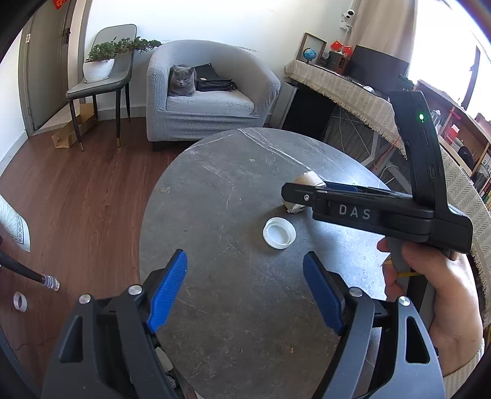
Q1. Say the depth of the grey cat @ <181, 79>. No need to be exact. Answer in a sentence.
A1. In this image, the depth of the grey cat @ <181, 79> is roughly 70 cm.

Q2. Say the depth of the grey armchair @ <202, 115>. No need to be exact. Answer in a sentence.
A2. In this image, the depth of the grey armchair @ <202, 115> is roughly 88 cm.

Q3. Say the depth of the white plastic lid @ <278, 232>. No need to be exact. Answer in a sentence.
A3. In this image, the depth of the white plastic lid @ <278, 232> is roughly 18 cm.

Q4. How wide is the white plastic lid @ <278, 232> from the gripper's point of view? No need to be exact. Answer in a sentence.
A4. To fit around the white plastic lid @ <278, 232>, the fingers should spread 3 cm.

